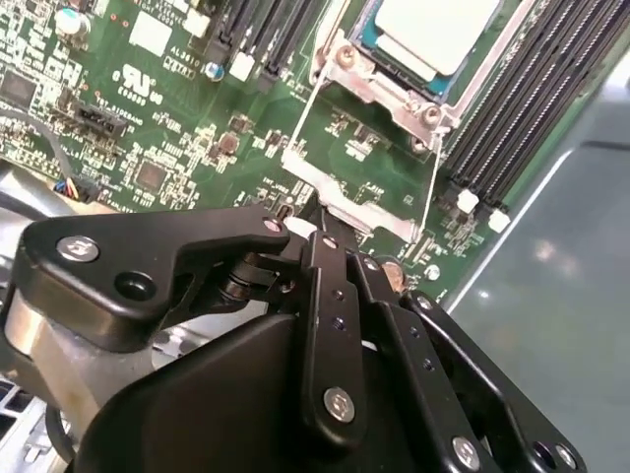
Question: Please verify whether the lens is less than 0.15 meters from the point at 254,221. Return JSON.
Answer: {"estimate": true}

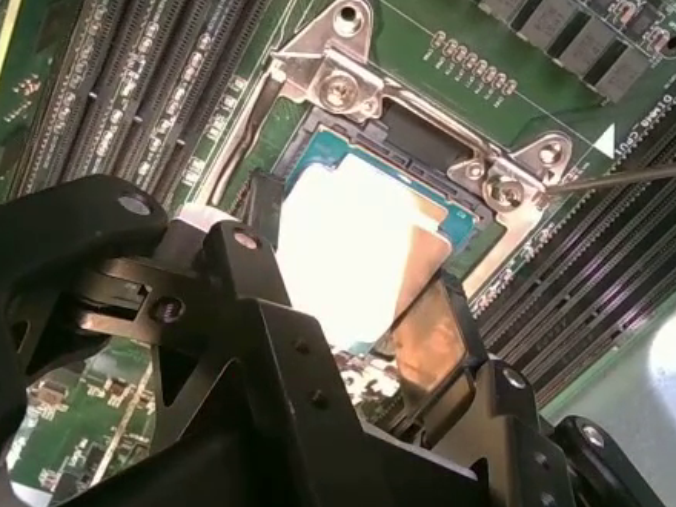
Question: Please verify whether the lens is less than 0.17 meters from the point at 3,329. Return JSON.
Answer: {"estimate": true}

